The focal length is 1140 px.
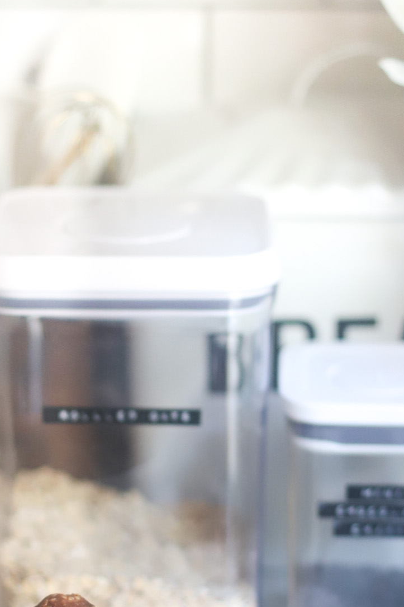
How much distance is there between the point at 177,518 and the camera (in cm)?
91

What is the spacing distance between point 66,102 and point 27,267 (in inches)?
11.3

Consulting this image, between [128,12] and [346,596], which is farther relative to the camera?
[128,12]

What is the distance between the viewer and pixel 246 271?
802 millimetres

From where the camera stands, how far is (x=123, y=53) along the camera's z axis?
104cm

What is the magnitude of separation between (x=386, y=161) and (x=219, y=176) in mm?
151

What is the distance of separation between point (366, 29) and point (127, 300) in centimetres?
39

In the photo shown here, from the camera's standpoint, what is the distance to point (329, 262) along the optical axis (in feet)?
3.45

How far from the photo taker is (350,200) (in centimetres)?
103

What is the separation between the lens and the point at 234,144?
3.44ft

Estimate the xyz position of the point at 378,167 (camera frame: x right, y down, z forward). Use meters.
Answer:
(0.16, -0.12, 1.04)

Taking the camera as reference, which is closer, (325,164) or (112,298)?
(112,298)

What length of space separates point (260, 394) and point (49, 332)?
6.8 inches

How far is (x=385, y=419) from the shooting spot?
0.83m

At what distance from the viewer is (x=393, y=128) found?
1.04 metres

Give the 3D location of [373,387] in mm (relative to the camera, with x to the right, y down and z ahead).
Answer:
(131, 64, 866)

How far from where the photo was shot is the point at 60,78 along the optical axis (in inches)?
41.1

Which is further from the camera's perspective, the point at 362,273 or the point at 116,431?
the point at 362,273

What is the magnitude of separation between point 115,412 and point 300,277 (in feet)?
0.90

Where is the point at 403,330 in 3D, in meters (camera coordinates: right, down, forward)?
(0.19, 0.03, 1.06)

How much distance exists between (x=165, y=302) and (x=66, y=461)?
0.59ft
